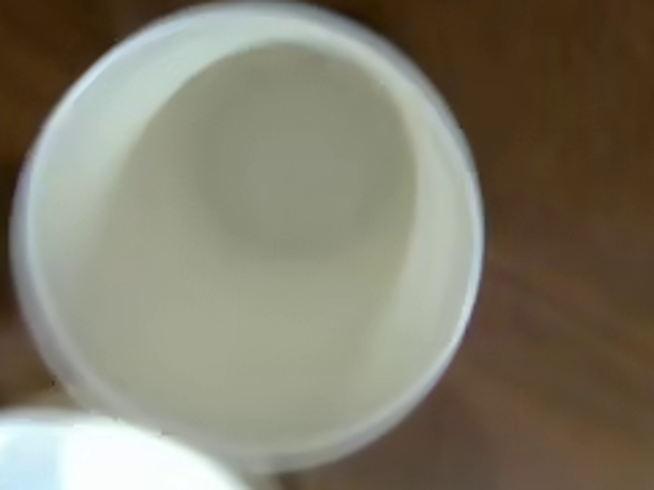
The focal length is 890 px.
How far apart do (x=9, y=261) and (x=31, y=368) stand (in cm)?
3.1

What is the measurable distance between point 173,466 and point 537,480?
0.100 m

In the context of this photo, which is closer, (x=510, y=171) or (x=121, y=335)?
(x=121, y=335)

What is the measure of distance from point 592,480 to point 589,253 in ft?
0.215

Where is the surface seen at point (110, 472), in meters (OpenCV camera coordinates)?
(-0.059, 0.062, 0.244)

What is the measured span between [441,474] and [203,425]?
0.352 feet

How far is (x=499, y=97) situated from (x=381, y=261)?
2.00 inches

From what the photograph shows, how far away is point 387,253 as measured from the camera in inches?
8.41

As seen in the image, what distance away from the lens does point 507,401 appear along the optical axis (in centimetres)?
24.2

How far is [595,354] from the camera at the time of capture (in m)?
0.237

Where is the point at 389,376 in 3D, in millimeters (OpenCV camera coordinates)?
(11, 24, 161)

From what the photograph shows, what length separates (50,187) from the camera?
0.152 metres

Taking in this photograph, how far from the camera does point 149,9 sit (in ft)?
0.726

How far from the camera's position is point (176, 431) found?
0.521ft

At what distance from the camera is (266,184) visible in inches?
8.88

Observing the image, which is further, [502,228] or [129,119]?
[502,228]

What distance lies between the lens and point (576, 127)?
221 mm

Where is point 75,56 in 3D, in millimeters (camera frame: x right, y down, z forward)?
(-64, -48, 226)

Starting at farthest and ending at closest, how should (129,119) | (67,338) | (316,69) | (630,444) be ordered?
(630,444)
(316,69)
(129,119)
(67,338)

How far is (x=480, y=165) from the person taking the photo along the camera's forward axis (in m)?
0.225

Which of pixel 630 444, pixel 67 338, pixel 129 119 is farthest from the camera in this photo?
pixel 630 444

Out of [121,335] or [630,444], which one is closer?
[121,335]

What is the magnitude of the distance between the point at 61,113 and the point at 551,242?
13.5cm
